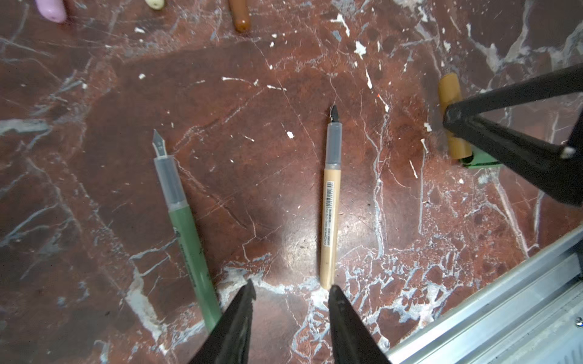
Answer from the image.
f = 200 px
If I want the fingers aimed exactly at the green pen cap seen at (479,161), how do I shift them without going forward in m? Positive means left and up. (-0.159, 0.025)
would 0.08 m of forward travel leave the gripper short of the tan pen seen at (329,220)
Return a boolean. false
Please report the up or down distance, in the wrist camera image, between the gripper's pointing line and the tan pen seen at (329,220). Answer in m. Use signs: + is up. 0.001
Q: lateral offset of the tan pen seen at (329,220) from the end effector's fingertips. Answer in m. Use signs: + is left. -0.029
